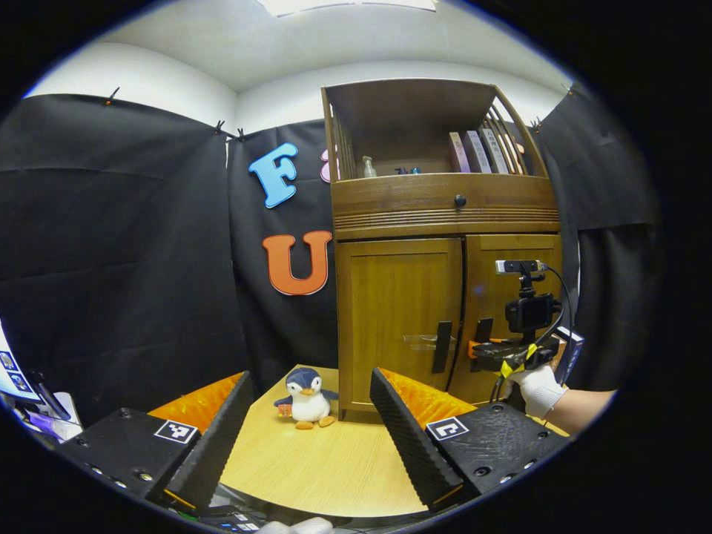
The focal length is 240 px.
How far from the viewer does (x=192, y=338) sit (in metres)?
0.707

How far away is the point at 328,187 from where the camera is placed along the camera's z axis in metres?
0.949

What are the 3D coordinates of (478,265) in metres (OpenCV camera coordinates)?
(0.260, -0.004, 0.457)

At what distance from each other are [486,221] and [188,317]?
0.989 meters

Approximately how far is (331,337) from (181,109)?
1666mm

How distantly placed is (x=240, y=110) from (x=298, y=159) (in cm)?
84.6

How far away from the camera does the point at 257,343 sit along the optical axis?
100.4cm

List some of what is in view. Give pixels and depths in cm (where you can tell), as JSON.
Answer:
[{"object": "wooden table", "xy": [317, 459]}, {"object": "shoe cabinet", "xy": [443, 208], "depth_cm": 45.4}, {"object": "penguin toy", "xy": [306, 390], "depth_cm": 51.6}]

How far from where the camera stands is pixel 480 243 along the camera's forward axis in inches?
17.71

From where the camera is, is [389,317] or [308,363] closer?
[389,317]

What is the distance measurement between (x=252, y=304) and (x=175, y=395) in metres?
0.593

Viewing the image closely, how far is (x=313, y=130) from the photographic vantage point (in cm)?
94.1

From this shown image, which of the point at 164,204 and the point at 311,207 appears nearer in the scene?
the point at 164,204

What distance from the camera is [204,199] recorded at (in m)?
0.800

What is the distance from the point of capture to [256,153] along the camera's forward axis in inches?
37.70

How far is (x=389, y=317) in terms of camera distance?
50.1 cm

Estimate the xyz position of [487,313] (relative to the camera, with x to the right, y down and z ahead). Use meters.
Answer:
(0.299, 0.112, 0.466)

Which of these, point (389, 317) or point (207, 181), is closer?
point (389, 317)
